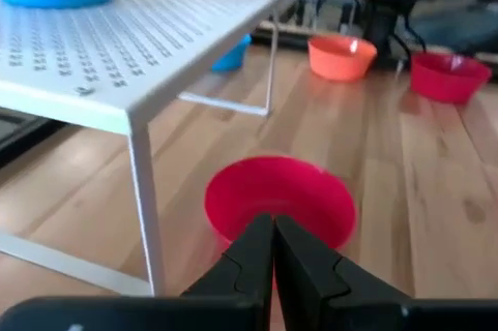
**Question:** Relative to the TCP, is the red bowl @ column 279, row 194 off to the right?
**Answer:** Yes.

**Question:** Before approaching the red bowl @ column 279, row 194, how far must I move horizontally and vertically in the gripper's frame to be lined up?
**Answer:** Right 1.9cm, then down 7.5cm.

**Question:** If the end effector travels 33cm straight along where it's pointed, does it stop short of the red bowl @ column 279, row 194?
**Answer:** No.

